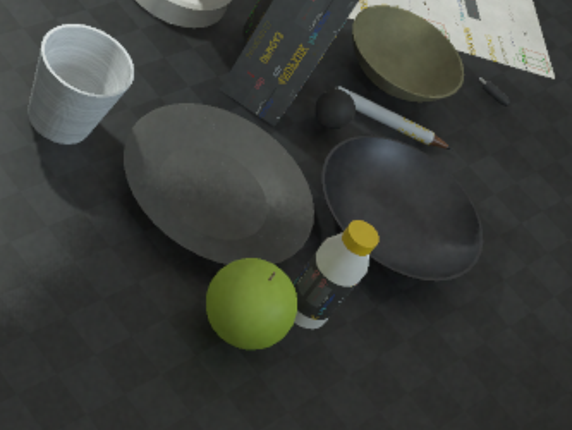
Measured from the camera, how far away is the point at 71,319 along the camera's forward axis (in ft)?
3.938

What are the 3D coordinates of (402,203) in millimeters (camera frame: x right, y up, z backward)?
(121, 12, -1479)

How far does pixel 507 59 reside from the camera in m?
1.736

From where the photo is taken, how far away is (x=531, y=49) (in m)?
1.773

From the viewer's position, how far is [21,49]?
1376 mm

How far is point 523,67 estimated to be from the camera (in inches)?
68.47

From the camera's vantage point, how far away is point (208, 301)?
1.236 m

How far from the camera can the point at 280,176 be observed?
4.622 ft

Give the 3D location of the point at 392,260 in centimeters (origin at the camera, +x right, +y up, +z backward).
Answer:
(10.6, -4.5, -141.8)

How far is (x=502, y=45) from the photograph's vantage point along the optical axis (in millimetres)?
1750

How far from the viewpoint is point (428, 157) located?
149.6cm
